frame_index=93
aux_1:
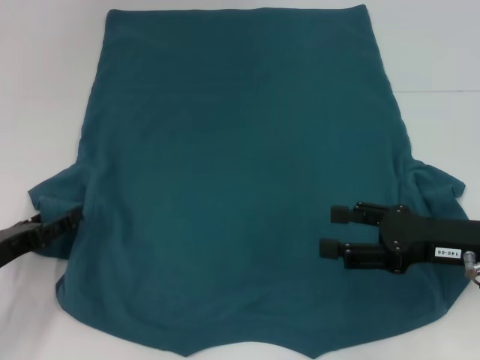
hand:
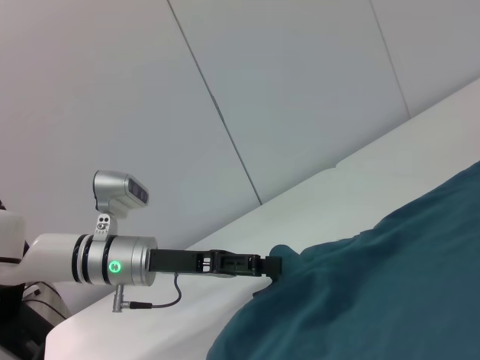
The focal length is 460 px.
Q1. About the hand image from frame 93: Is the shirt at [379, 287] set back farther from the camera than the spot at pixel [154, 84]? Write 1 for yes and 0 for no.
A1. 0

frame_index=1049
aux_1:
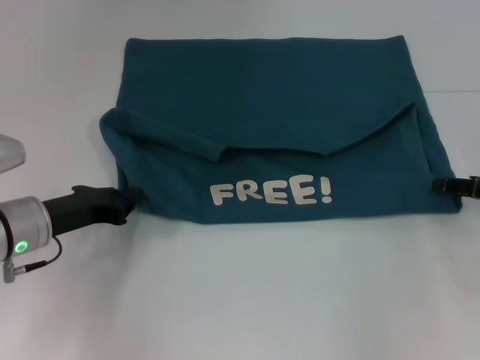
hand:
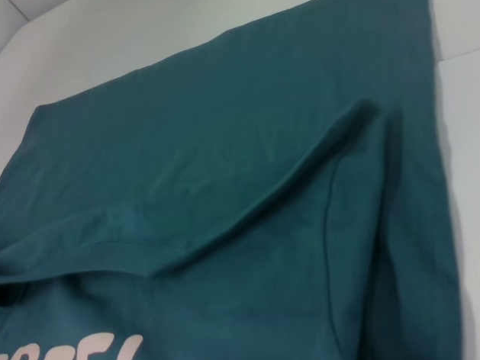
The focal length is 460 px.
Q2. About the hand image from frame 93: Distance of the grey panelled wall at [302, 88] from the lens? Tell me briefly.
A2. Roughly 91.3 cm.

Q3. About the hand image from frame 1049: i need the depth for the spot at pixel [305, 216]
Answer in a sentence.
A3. I'd estimate 29.6 cm.

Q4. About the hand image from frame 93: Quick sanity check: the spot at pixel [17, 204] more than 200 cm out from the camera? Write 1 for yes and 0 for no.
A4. 0

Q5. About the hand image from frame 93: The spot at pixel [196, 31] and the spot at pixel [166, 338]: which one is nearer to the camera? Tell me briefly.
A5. The spot at pixel [166, 338], it seems.

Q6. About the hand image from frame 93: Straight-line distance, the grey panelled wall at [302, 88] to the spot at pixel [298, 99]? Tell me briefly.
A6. Roughly 2.3 cm.

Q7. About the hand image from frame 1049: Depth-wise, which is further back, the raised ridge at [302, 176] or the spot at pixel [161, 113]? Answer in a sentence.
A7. The spot at pixel [161, 113] is further away.

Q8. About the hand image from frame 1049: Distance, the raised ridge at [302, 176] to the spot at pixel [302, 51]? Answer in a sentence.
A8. My estimate is 16.0 cm.

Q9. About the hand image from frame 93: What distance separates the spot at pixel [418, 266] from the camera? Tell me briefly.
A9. Approximately 46.1 cm.

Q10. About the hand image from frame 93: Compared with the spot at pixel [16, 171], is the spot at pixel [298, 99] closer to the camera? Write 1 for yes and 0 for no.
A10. 0

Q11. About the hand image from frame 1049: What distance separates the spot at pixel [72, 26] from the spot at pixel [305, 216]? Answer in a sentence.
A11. It comes to 76.1 cm.

